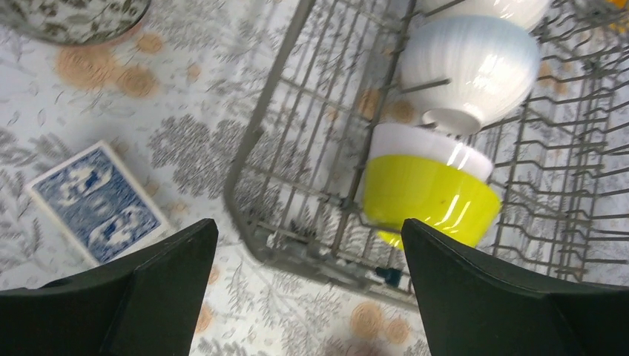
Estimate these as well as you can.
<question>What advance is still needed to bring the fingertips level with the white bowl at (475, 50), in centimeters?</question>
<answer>approximately 15.7 centimeters</answer>
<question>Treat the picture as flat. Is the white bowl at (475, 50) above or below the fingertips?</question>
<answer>above</answer>
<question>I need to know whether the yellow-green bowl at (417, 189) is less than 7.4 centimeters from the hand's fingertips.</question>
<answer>no</answer>
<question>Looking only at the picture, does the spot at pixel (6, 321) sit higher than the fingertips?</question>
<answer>no</answer>
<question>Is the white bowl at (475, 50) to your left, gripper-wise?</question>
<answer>no</answer>
